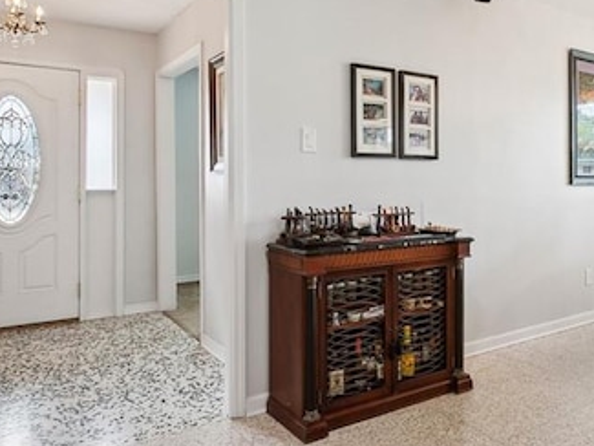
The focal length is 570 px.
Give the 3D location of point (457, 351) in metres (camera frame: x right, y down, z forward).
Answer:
(0.87, 0.69, 3.02)

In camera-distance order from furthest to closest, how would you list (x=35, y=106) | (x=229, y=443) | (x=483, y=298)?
(x=35, y=106)
(x=483, y=298)
(x=229, y=443)

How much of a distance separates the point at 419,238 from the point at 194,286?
13.0ft

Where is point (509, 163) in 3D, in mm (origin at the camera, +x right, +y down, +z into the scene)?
(1467, -408, 3725)

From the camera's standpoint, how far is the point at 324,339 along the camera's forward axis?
265 cm

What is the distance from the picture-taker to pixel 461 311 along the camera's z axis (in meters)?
3.01

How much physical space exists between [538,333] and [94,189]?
144 inches

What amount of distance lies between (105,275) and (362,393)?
9.61 ft

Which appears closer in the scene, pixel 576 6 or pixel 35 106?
pixel 576 6

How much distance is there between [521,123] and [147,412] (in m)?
2.90

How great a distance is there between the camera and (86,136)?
4.89 m

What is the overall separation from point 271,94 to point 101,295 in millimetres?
2859

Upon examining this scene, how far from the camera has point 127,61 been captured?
494 cm

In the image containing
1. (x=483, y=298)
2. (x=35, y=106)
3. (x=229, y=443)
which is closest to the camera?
(x=229, y=443)

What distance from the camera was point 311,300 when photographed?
2.60 meters

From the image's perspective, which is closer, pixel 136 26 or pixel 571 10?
pixel 571 10

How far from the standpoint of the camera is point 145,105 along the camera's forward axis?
198 inches

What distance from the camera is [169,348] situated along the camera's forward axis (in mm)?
4089

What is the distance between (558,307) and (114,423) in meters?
3.00

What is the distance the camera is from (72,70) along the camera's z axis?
477 cm

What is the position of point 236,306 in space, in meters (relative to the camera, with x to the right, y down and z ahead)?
(-0.27, 0.39, 2.87)

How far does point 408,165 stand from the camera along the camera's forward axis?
3.30 m
